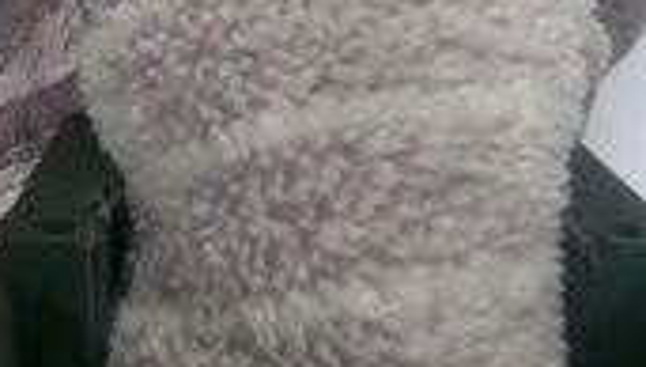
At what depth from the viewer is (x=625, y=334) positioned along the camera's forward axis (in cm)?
7.6

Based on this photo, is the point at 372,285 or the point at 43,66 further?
the point at 43,66

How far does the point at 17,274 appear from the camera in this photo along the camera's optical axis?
6.9 cm

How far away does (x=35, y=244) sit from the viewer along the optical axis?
0.069m

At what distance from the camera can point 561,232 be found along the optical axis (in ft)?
0.258

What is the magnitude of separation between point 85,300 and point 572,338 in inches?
1.72

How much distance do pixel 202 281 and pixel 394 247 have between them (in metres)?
0.017

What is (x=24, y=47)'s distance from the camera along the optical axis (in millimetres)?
100

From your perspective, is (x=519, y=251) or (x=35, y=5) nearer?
(x=519, y=251)

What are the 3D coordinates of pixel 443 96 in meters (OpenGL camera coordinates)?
(0.010, 0.007, -0.070)

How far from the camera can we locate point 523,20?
73 mm

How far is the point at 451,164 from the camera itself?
0.228 feet

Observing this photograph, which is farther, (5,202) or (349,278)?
(5,202)

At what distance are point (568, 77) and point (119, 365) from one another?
0.048 meters

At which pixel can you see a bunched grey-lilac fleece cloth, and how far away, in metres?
(345, 157), 0.068 metres

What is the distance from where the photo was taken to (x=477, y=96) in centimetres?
7.1

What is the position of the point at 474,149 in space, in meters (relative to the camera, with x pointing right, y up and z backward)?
(0.012, 0.003, -0.070)
